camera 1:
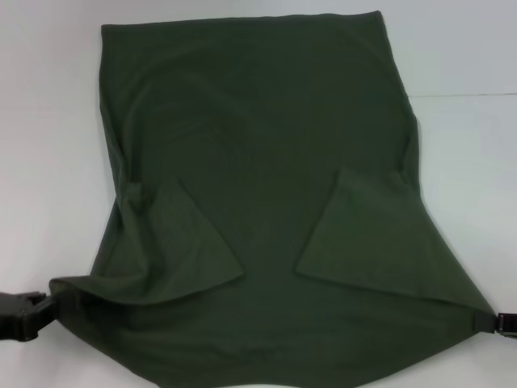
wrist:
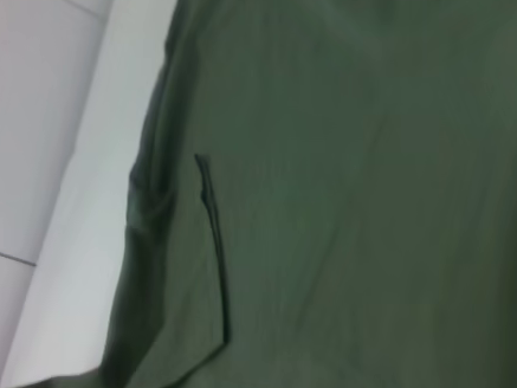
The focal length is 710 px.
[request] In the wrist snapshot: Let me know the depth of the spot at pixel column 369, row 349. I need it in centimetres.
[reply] About 30.9 cm.
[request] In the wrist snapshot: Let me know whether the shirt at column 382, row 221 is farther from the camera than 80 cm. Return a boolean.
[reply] False
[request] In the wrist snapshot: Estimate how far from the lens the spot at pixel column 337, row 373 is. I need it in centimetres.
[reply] About 32.2 cm.
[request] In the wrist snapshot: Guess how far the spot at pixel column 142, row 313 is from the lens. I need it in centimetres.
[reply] About 50.3 cm.
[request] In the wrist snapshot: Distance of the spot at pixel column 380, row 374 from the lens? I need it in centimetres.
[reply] About 29.8 cm.
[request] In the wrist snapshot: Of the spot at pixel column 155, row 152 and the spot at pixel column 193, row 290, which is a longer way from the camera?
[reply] The spot at pixel column 155, row 152.
